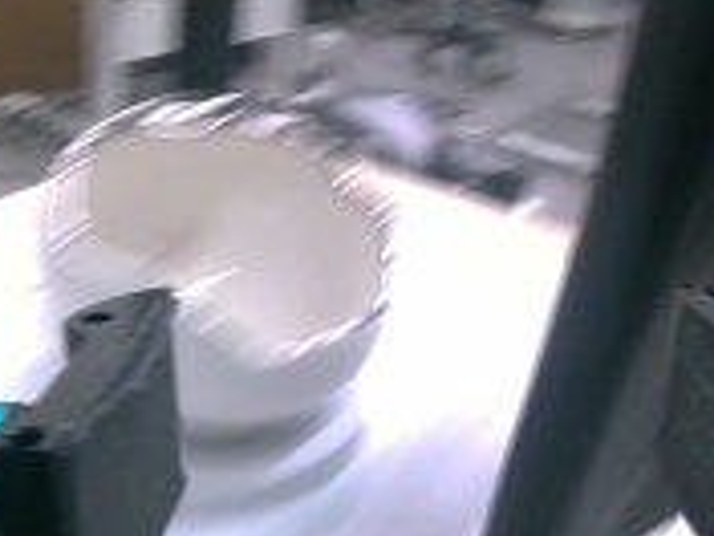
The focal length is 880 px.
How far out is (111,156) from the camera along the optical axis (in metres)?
0.32

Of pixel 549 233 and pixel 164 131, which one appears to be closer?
pixel 164 131

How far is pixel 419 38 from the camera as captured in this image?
147.23 inches

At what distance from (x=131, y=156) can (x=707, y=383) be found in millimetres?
263

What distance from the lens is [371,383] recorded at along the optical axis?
404mm

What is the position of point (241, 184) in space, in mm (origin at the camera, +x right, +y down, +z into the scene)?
(-47, -33, 365)

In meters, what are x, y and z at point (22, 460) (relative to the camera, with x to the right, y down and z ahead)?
(-0.030, 0.018, 0.078)

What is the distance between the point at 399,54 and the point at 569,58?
2.674ft

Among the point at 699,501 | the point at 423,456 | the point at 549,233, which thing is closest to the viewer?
the point at 699,501

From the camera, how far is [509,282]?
1.730 feet

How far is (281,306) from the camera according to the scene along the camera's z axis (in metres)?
0.37

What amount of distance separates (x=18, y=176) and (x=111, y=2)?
1.567 ft

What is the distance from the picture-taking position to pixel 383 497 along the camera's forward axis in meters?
0.34

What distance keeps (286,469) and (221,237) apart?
10.2cm

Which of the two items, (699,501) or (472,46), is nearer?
(699,501)

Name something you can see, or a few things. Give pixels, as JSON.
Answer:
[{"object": "white bowl", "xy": [217, 286]}, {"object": "pouch", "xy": [679, 164]}]

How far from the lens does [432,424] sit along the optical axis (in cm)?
38.5

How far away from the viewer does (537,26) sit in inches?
158.38
